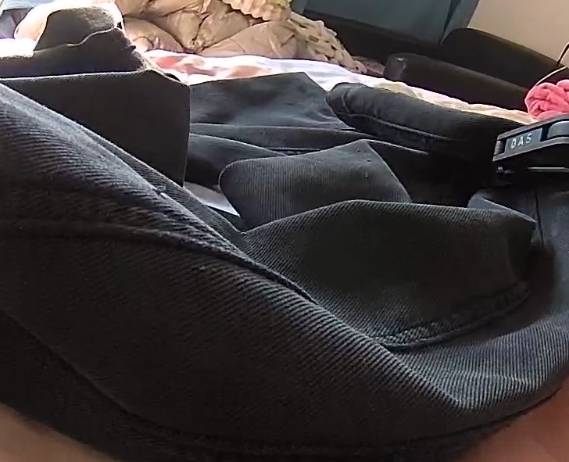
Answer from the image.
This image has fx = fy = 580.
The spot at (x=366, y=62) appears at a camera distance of 174.3 cm.
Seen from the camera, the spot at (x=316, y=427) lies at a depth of 11.8 cm.
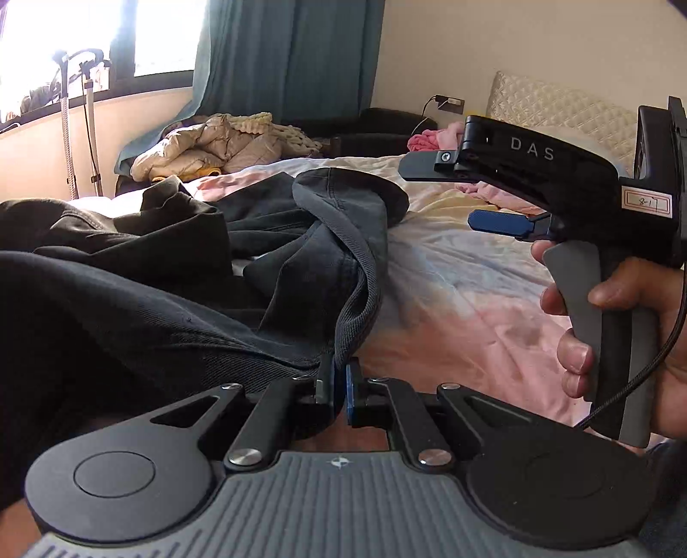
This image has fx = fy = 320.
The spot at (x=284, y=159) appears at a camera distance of 127.5 cm.
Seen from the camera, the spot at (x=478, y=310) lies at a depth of 30.0 cm.
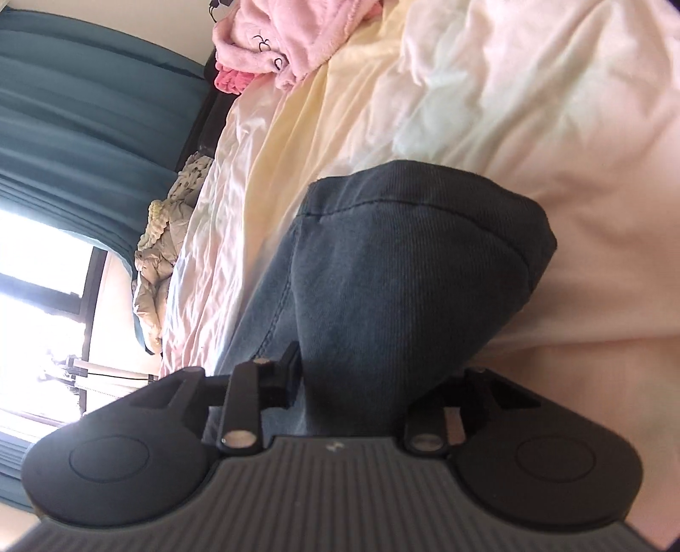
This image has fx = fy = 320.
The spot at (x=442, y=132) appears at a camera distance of 18.5 cm.
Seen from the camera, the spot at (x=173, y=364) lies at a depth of 49.9 cm.
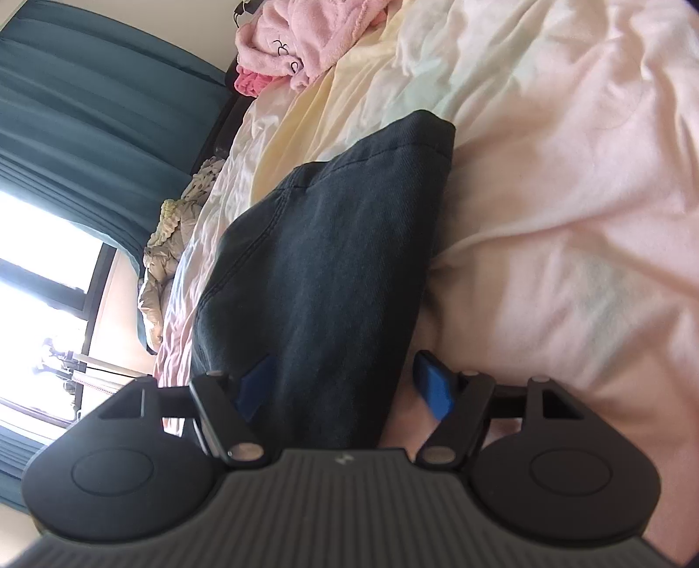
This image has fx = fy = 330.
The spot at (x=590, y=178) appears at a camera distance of 9.9 cm.
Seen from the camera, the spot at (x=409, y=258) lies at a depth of 13.8 cm.
